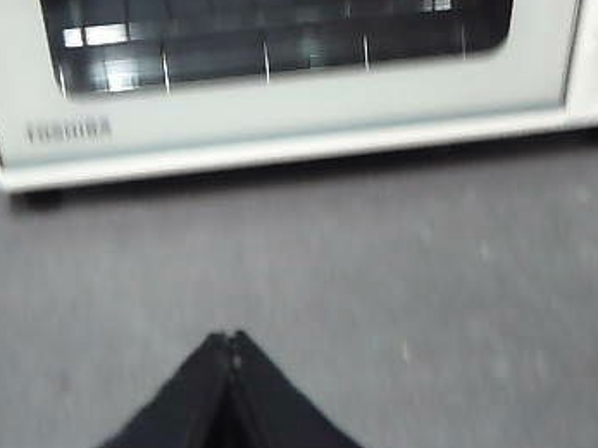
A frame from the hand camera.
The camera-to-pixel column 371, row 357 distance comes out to 31.4 centimetres.
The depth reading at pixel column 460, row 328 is 32.9 centimetres.
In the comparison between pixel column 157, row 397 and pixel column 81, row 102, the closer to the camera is pixel column 157, row 397.
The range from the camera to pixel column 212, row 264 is 36.8 centimetres.
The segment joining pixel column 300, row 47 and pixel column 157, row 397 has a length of 29.8 centimetres.
